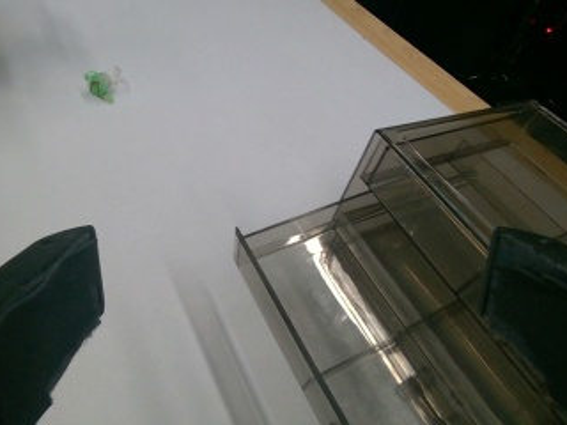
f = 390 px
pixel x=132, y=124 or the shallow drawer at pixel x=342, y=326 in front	the shallow drawer at pixel x=342, y=326
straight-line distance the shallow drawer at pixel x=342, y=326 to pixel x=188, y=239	113 millimeters
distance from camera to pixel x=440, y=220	182 millimeters
